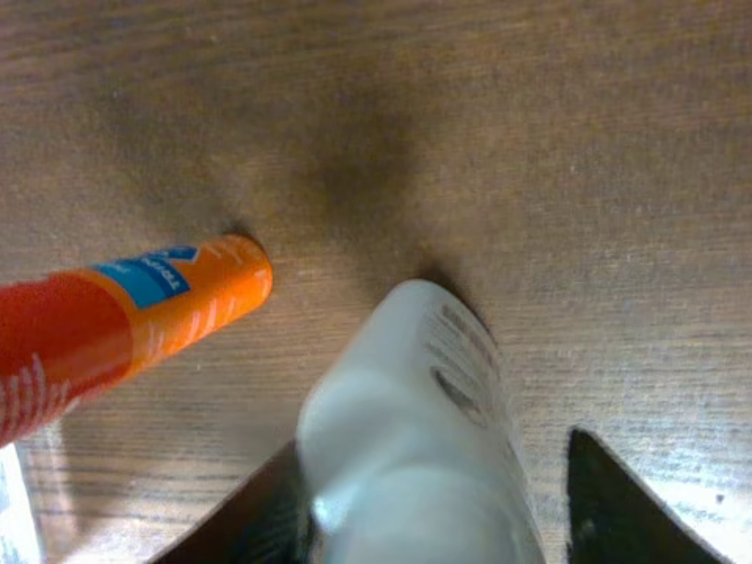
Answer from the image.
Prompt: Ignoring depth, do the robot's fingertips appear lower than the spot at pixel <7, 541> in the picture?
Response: No

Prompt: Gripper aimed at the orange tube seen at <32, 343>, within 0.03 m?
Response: No

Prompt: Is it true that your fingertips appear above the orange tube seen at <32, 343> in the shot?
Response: No

